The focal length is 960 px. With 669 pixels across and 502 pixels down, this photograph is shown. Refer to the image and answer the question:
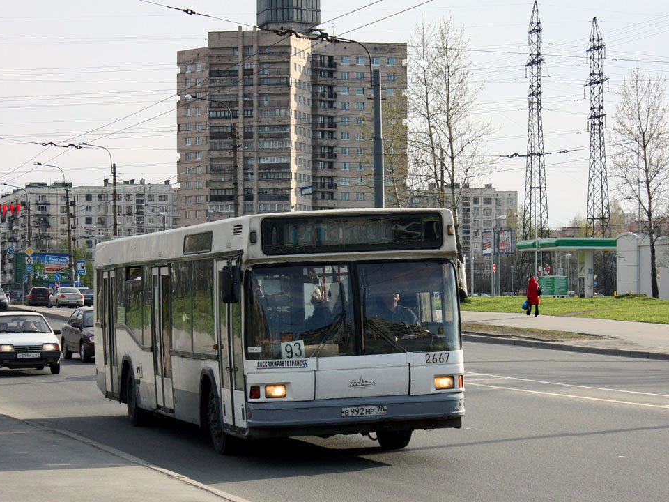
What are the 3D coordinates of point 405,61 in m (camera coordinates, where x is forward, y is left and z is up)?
(52.97, -3.93, 10.45)

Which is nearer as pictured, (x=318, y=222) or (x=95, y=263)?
(x=318, y=222)

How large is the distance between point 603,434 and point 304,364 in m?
4.17

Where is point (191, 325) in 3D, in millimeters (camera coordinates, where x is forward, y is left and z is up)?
(11181, 1659, -872)

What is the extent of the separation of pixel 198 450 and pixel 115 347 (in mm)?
3999

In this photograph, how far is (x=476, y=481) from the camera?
863 cm

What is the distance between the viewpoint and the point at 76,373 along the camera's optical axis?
23867 mm

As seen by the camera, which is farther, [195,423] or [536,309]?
[536,309]

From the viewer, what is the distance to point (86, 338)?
27143 mm

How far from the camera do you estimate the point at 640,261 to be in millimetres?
62268

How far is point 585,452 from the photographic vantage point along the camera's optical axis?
9968mm

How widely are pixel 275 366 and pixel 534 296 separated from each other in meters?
29.9

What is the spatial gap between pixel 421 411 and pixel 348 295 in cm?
133

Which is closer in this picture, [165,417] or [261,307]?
[261,307]

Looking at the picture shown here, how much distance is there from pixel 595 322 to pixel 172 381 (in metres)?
25.9

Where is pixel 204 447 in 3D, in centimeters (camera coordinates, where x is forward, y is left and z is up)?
(1152, 156, -235)

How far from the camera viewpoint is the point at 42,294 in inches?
2943

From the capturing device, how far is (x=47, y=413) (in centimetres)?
1570

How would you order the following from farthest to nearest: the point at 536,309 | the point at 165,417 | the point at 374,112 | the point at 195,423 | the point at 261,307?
the point at 536,309
the point at 374,112
the point at 165,417
the point at 195,423
the point at 261,307

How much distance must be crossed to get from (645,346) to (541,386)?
9.57 meters

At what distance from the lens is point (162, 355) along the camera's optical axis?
12.4m

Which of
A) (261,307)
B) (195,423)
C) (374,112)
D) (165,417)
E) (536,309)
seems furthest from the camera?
(536,309)

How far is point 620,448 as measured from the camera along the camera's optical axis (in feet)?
33.4
